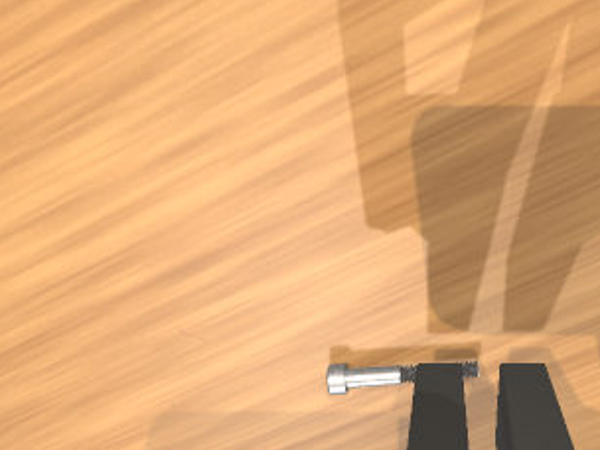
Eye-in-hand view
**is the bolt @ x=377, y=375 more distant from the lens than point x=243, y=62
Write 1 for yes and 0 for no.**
1

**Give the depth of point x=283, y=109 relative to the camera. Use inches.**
Point x=283, y=109 is at a depth of 5.2 inches.

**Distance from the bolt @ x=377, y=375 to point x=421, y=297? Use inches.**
The distance separating point x=421, y=297 and the bolt @ x=377, y=375 is roughly 0.8 inches.

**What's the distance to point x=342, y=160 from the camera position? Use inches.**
From the lens, point x=342, y=160 is about 5.3 inches away.

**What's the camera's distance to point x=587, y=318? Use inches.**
From where the picture was taken, point x=587, y=318 is about 5.9 inches away.

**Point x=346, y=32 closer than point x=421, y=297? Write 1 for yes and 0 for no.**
1

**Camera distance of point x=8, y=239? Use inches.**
Point x=8, y=239 is at a depth of 6.0 inches.

